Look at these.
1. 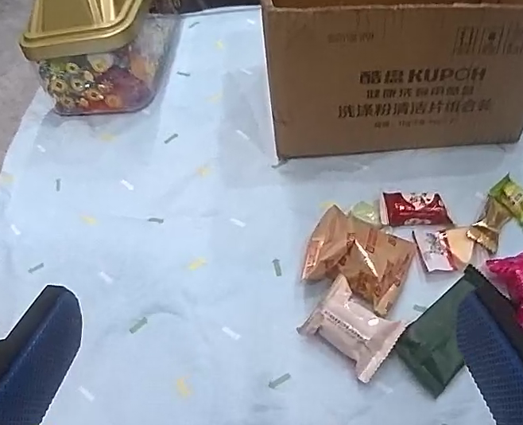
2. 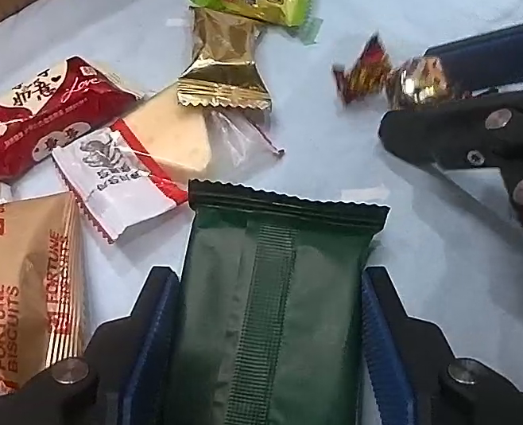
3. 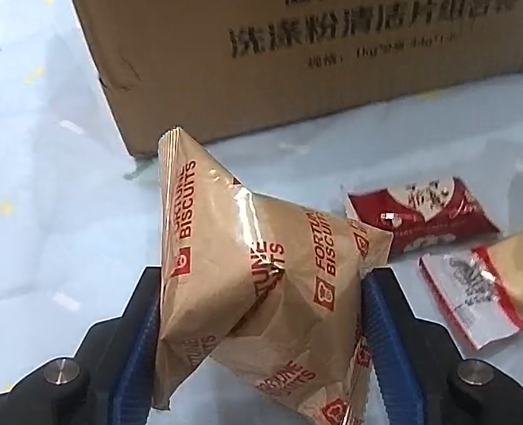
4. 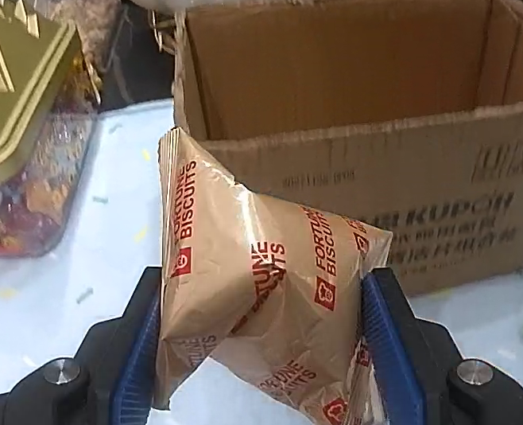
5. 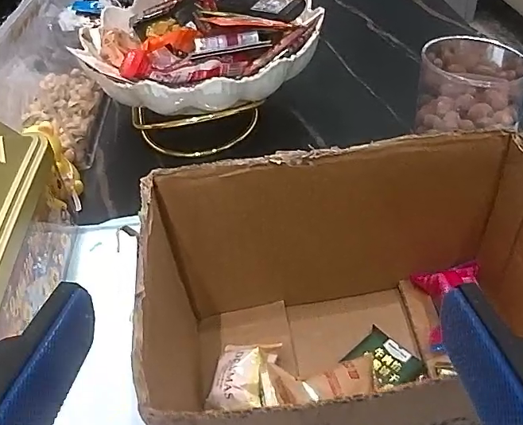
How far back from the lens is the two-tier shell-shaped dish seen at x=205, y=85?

42.9 cm

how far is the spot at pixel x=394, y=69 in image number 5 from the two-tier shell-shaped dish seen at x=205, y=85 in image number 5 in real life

32.0 cm

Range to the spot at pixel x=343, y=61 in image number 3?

19.8 cm

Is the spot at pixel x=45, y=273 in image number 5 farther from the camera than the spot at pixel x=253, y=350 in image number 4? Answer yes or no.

Yes

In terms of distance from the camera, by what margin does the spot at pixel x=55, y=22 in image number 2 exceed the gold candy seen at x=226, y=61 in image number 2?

2.8 cm

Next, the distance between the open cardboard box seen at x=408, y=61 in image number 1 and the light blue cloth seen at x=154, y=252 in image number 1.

24.8 cm

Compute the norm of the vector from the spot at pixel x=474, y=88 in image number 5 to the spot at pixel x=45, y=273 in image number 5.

37.3 cm

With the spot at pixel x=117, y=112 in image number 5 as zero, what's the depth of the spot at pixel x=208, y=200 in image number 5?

-32.0 cm

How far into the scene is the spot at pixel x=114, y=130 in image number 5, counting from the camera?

58.3 cm

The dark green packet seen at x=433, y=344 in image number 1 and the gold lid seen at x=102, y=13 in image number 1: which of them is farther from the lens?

The gold lid

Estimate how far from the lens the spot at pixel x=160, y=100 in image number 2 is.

14.7 cm

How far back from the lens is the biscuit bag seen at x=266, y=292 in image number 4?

9.5 cm

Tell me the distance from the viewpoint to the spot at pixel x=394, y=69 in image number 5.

63.3 cm

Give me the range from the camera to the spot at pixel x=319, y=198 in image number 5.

29.8 cm

